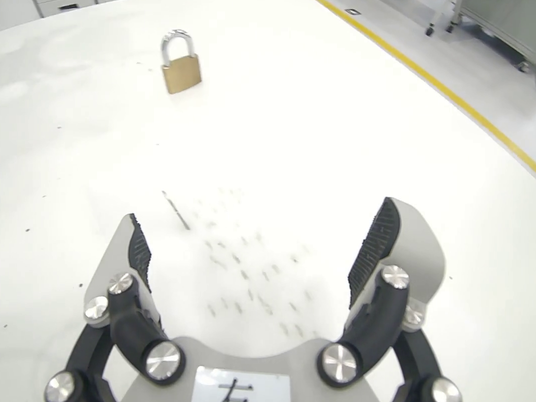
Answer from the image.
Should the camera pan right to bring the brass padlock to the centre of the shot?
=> no
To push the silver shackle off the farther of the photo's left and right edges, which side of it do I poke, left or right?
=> left
